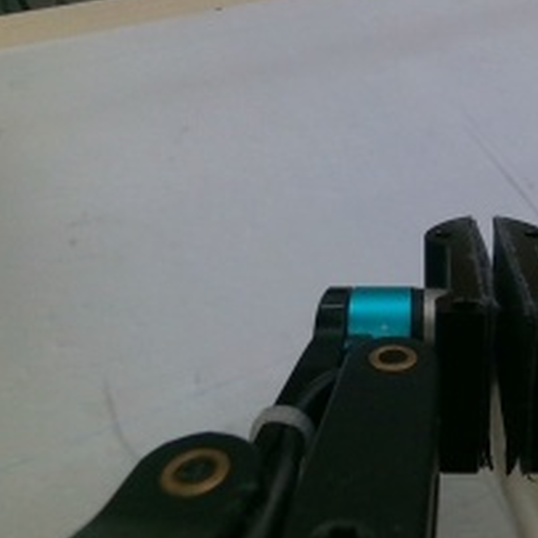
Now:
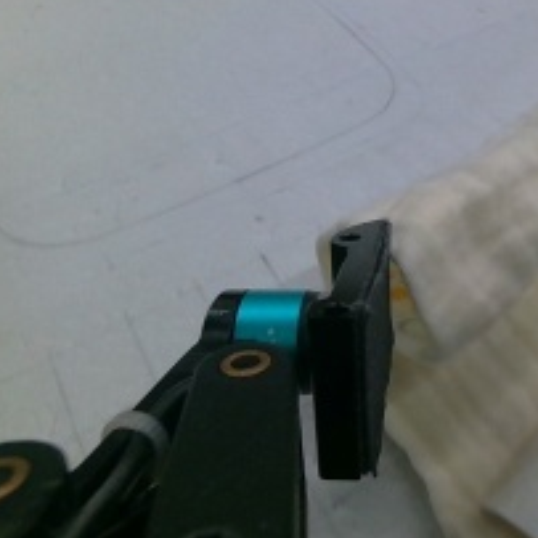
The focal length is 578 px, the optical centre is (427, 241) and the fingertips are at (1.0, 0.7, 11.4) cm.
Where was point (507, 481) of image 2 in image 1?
out of view
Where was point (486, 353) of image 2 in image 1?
out of view
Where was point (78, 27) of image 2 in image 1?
[224, 159]
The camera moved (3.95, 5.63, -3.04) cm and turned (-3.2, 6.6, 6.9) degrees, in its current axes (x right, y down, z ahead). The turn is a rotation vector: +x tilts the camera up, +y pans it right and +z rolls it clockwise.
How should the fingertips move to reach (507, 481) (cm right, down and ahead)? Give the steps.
In image 1: out of view, so can't triangulate
Estimated depth ≈ 11.8 cm
Right of the camera = (x − centre x) × depth / focal length = (507 − 427) × 11.8 / 578 = 1.6 cm
Down from the camera = (y − centre y) × depth / focal length = (481 − 241) × 11.8 / 578 = 4.9 cm
From the fingertips = (right, down, depth) − fingertips = (1.6, 4.9, 11.8) − (1.0, 0.7, 11.4) = (0.6, 4.2, 0.4) cm
Between the fingers? no
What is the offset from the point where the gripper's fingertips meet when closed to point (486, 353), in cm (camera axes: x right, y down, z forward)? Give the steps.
In image 1: out of view, so can't triangulate
Estimated depth ≈ 14.8 cm
Right of the camera = (x − centre x) × depth / focal length = (486 − 427) × 14.8 / 578 = 1.5 cm
Down from the camera = (y − centre y) × depth / focal length = (353 − 241) × 14.8 / 578 = 2.9 cm
From the fingertips = (right, down, depth) − fingertips = (1.5, 2.9, 14.8) − (1.0, 0.7, 11.4) = (0.5, 2.2, 3.4) cm
Between the fingers? no
